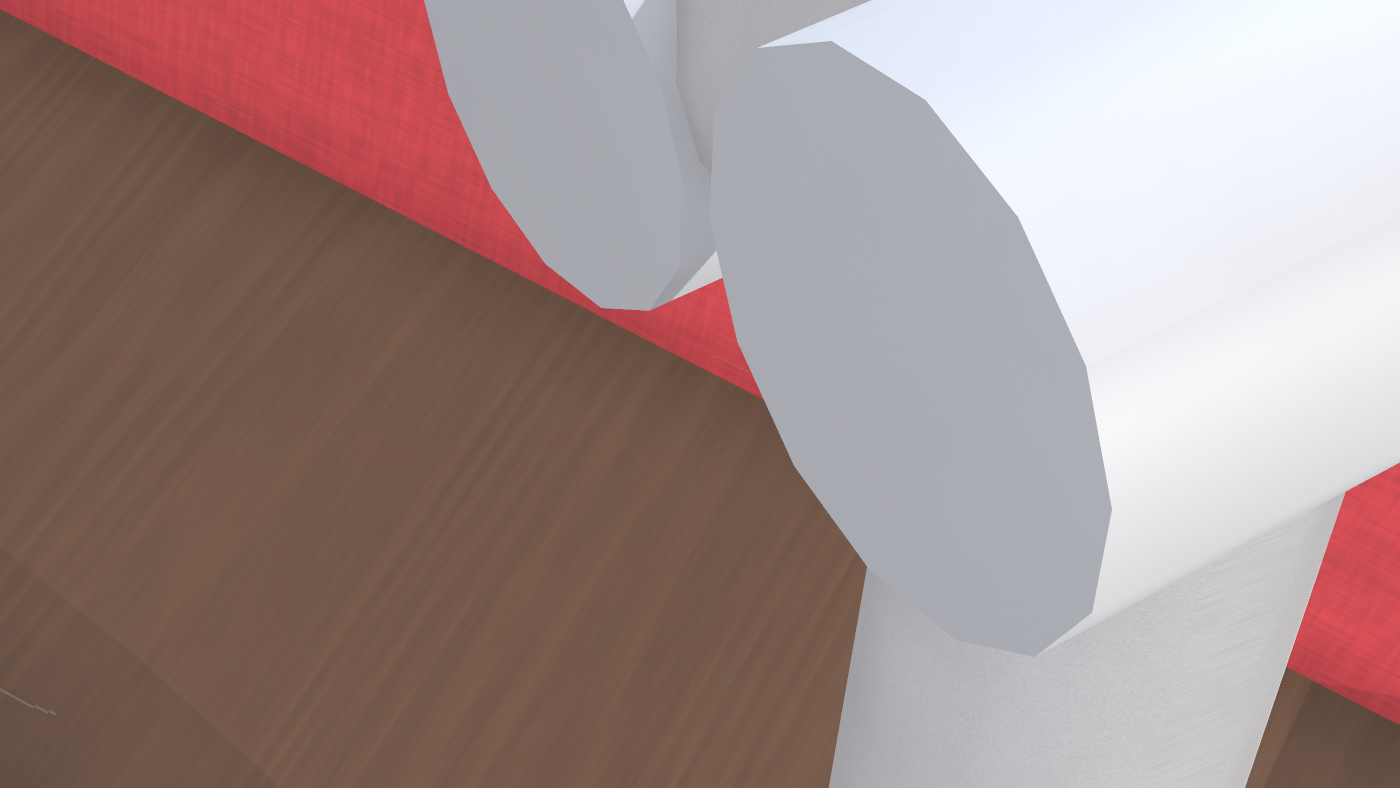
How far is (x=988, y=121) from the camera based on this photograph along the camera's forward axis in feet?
1.50

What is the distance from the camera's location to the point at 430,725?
1001mm

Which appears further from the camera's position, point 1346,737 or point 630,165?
point 1346,737

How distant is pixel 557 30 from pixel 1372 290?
226mm

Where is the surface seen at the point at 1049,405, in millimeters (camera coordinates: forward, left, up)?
(461, -49, -2)

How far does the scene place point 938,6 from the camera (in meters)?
0.48

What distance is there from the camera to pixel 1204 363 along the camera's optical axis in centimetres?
46.0

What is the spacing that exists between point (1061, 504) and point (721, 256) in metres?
0.09

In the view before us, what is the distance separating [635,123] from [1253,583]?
0.559 ft

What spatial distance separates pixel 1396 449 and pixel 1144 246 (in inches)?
2.65

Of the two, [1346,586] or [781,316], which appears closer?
[781,316]

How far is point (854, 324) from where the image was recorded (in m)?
0.50

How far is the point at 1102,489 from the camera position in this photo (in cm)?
45.8

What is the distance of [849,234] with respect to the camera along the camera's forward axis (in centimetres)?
49.0

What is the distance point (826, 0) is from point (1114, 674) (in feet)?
0.41

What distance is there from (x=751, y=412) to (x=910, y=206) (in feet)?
2.01

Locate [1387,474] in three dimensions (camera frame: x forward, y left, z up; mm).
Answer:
(968, -202, -24)

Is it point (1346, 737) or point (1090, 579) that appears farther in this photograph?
point (1346, 737)

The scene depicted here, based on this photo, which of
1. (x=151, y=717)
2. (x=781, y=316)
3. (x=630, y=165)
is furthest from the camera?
(x=151, y=717)

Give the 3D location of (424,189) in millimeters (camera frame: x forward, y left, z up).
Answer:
(1087, 91, 67)

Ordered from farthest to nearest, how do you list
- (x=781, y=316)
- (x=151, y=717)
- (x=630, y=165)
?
1. (x=151, y=717)
2. (x=630, y=165)
3. (x=781, y=316)

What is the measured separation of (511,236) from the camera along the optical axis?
42.67 inches

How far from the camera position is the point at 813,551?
1057 millimetres
